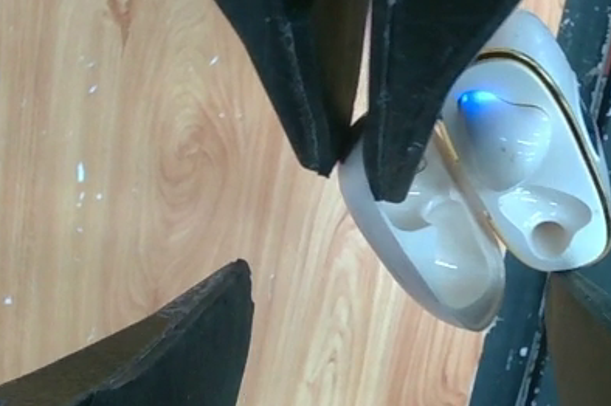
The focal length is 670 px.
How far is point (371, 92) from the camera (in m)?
0.087
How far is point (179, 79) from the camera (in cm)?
30.3
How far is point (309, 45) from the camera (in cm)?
8.0
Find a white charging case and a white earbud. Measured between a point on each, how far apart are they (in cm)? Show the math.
White charging case: pixel (509, 186), depth ~ 12.0 cm
White earbud: pixel (509, 129), depth ~ 11.2 cm
Gap across the image ~ 0.9 cm
Depth gap = 12.0 - 11.2 = 0.8 cm
Distance = sqrt(gap across the image**2 + depth gap**2) = sqrt(0.9**2 + 0.8**2) = 1.2 cm
